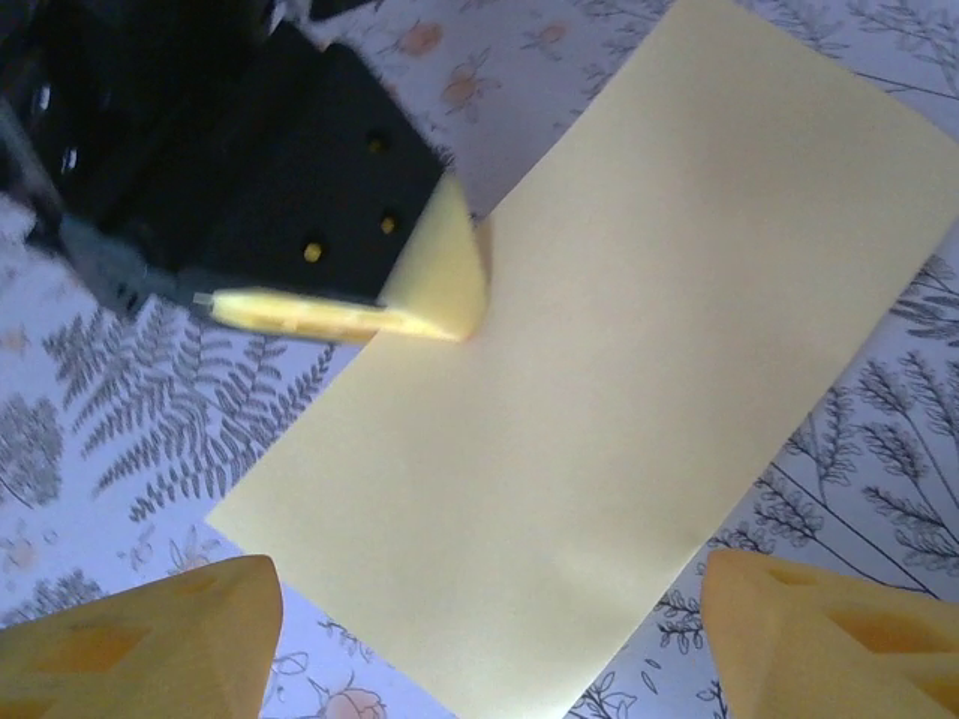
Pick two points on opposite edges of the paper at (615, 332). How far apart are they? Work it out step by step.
Actual size ≈ 22.6 cm
Edge pixels: (367, 640), (832, 64)
Size in pixels = √((832 - 367)² + (640 - 64)²) = 740 px
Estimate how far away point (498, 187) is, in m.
0.212
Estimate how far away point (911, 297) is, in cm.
16.0
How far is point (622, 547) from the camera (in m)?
0.153
